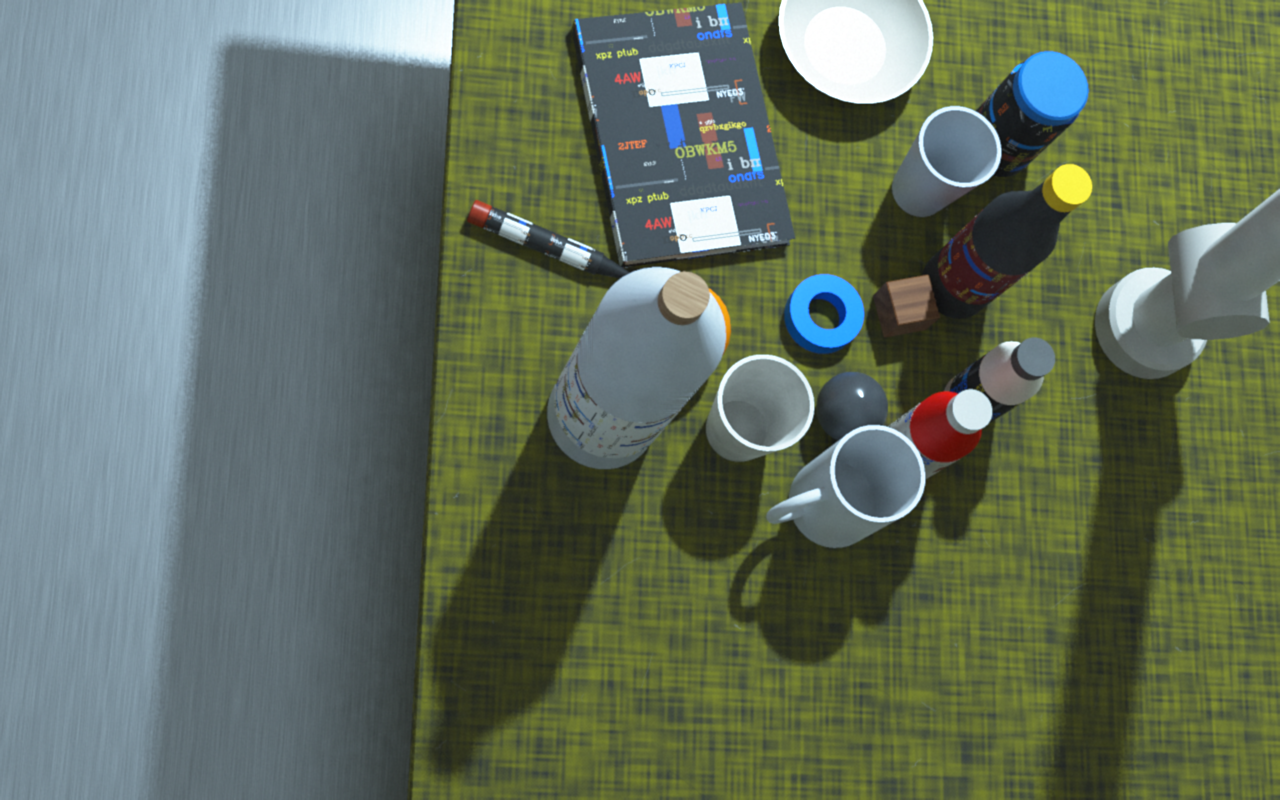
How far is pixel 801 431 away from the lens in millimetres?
1312

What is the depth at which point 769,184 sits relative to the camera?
4.714 feet

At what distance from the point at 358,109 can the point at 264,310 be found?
0.28m

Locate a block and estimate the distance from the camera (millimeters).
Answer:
[906, 306], 1411 millimeters

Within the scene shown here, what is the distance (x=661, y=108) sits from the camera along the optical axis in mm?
1435

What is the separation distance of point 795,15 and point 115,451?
3.120 ft

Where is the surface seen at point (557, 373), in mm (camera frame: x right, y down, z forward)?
(-65, -21, 1381)

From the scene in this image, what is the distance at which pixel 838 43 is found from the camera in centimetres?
149.6

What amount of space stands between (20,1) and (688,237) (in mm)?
1077

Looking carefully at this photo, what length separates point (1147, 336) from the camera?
1.44 m

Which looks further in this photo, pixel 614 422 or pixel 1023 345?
pixel 1023 345

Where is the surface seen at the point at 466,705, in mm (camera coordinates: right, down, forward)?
(-129, 227, 1304)

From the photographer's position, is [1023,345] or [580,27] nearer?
[1023,345]

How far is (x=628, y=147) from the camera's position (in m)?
1.42

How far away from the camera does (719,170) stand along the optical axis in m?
1.43

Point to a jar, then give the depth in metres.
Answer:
(1034, 108), 1.379 metres

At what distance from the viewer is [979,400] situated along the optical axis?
127.3 centimetres

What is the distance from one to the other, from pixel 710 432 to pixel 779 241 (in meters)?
0.18

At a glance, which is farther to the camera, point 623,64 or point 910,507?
point 623,64
